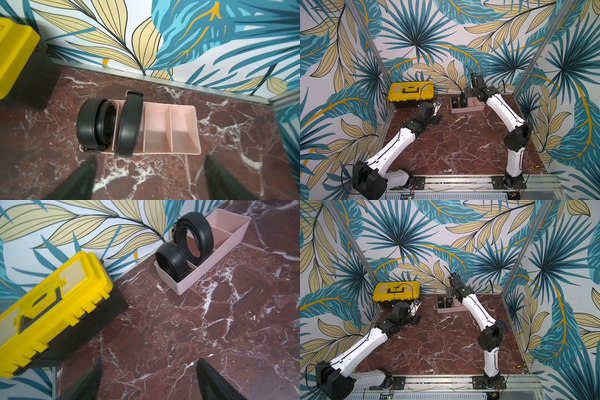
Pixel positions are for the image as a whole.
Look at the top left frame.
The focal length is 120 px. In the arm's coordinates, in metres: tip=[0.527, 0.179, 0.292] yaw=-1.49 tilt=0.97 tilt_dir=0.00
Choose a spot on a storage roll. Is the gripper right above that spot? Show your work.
Storage roll: at (157, 130)
Spot straight below the gripper: (138, 161)
Gap right in the picture ≈ 0.055 m
Gap up in the picture ≈ 0.080 m
Picture right, in the arm's axes = (cos(yaw), sin(yaw)) = (cos(-1.49), sin(-1.49)) = (0.081, -0.997)
Picture up, in the arm's axes = (-sin(yaw), cos(yaw)) = (0.997, 0.081)
Move = gap right · picture right + gap up · picture up = 0.055 · (0.081, -0.997) + 0.080 · (0.997, 0.081) = (0.084, -0.048) m
Target = tip + move = (0.527, 0.179) + (0.084, -0.048) = (0.611, 0.131) m
Length of the move = √(0.084² + (-0.048)²) = 0.097 m
Lined up (within 0.02 m)? 0.097 ≥ 0.02, so no
